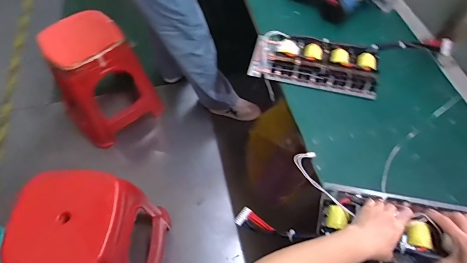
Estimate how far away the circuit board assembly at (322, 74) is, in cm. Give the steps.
Edge pixels: (252, 52), (377, 76)
Actual span ≈ 29.6 cm
Apparent span = √((377 − 252)² + (76 − 52)²) = 127 px
Focal length ≈ 320 px
Distance from the camera = focal length × actual span / apparent span = 320 × 29.6 / 127 = 74.6 cm
